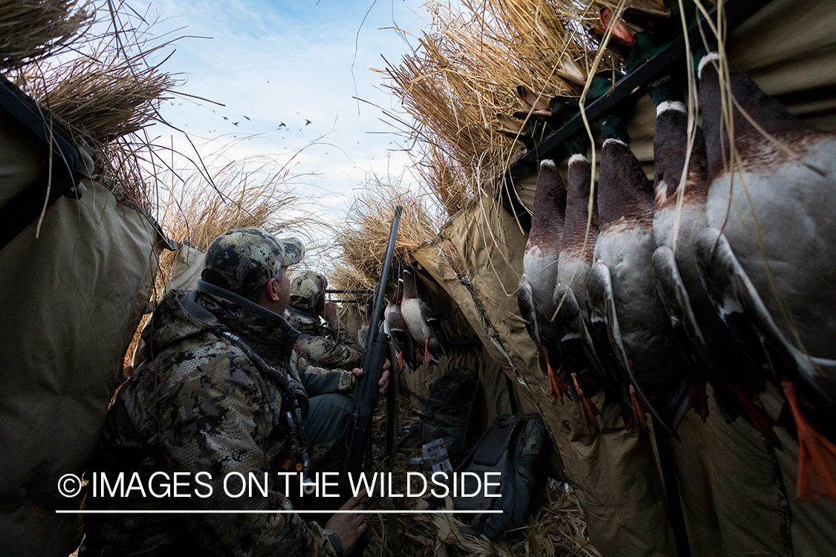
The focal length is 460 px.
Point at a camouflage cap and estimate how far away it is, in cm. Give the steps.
Location: (251, 257)
Endpoints: (204, 264), (305, 249)
Size in the image = sqrt((305 - 204)**2 + (264 - 249)**2) = 102 px
Physical size ~ 23.3 cm
Depth = focal length * physical size / size in the image = 460 * 23.3 / 102 = 105.1 cm
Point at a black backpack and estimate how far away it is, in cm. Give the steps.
Location: (513, 469)
Endpoints: (482, 532), (527, 414)
Size in the image = sqrt((527 - 482)**2 + (532 - 414)**2) = 126 px
Physical size ~ 42.9 cm
Depth = focal length * physical size / size in the image = 460 * 42.9 / 126 = 156.6 cm
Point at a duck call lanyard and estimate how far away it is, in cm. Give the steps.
Location: (278, 411)
Endpoints: (229, 331), (309, 467)
Size in the image = sqrt((309 - 229)**2 + (467 - 331)**2) = 158 px
Physical size ~ 36.4 cm
Depth = focal length * physical size / size in the image = 460 * 36.4 / 158 = 106.0 cm
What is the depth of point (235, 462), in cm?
84.9
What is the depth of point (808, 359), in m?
0.444
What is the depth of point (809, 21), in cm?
51.4
